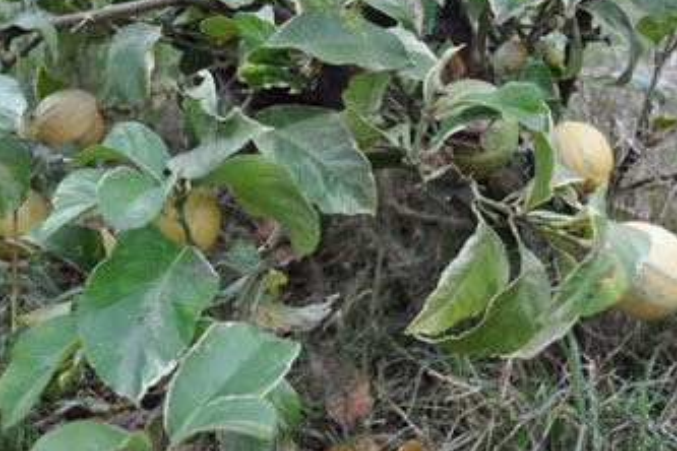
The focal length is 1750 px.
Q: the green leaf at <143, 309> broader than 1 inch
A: yes
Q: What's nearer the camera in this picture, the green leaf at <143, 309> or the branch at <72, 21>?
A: the green leaf
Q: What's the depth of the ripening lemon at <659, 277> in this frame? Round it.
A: 45 inches
